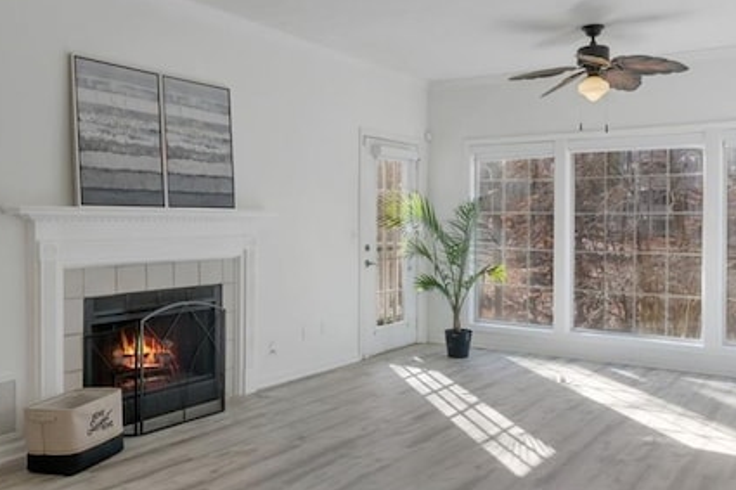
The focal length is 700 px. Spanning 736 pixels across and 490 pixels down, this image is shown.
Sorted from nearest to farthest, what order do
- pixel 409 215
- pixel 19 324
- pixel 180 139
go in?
pixel 19 324
pixel 180 139
pixel 409 215

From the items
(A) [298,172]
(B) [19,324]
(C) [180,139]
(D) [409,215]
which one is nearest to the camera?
(B) [19,324]

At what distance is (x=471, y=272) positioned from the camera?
23.4 ft

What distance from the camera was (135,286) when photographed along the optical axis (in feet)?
14.8

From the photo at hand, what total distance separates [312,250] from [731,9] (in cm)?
363

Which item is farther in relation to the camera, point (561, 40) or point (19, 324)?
point (561, 40)

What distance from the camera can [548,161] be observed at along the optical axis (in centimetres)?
679

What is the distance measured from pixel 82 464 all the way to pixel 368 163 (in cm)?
373

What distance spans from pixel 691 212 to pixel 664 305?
88 cm

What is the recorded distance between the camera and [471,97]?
7127mm

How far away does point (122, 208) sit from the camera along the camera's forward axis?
4266mm

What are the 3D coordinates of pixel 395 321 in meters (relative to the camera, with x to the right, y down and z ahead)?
(0.29, 0.78, 7.11)

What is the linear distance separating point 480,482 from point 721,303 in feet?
11.4

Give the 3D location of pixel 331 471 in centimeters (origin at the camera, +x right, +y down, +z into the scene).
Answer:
(-19, 119, 369)

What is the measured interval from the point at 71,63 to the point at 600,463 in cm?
374

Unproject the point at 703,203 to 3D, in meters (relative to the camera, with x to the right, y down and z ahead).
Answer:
(2.93, -0.36, 5.91)

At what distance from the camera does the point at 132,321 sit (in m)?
4.51

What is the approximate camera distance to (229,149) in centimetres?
511

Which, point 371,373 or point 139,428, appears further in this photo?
point 371,373

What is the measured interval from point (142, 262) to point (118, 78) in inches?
44.6

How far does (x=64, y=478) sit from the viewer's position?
365 centimetres

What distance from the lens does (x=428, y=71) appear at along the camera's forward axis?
6830mm
